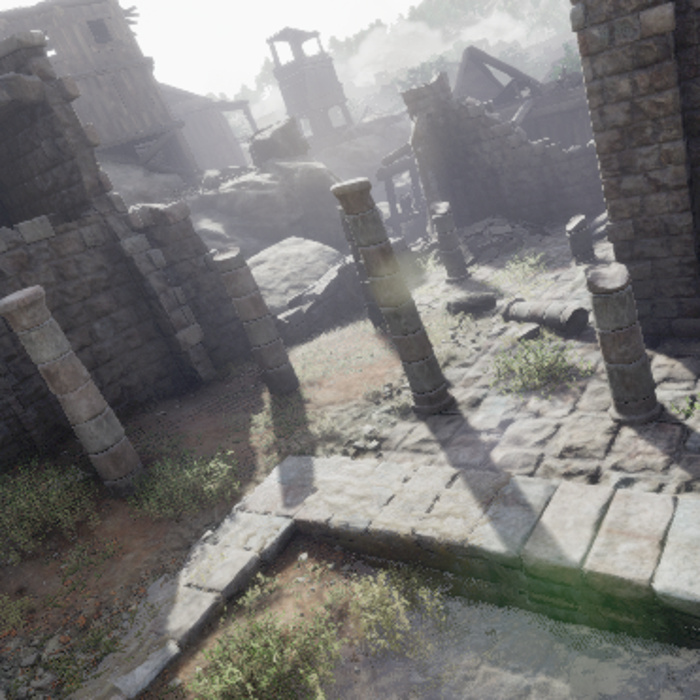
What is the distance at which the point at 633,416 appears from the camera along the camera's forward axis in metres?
7.75

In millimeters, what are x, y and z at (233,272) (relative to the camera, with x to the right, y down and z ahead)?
(-2045, -1428, 11615)

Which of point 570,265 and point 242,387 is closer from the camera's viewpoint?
point 242,387

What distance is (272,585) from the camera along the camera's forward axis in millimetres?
7450

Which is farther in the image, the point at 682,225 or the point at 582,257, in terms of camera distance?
the point at 582,257

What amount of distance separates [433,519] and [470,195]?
55.5 feet

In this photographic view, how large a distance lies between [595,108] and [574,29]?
1139 mm

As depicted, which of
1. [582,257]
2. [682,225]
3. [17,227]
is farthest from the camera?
[582,257]

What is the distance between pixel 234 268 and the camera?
11.6m

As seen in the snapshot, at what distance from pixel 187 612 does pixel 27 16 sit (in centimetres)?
2889

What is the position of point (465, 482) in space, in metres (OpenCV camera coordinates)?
(1.47, 1.64, 7.39)

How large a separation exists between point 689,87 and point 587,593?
278 inches

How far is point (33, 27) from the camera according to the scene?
91.8 ft

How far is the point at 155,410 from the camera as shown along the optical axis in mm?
12705

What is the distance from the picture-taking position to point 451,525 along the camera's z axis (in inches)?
266

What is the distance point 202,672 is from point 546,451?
4.81m

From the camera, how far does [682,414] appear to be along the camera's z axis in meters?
7.59

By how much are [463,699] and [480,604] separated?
3.54 ft

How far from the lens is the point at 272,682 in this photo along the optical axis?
6097 millimetres

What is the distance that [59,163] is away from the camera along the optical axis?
12.8 m

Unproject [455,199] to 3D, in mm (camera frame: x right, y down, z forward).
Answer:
(3979, -5540, 21772)

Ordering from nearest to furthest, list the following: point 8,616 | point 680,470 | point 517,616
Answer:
point 517,616 < point 680,470 < point 8,616

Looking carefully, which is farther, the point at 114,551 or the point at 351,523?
the point at 114,551
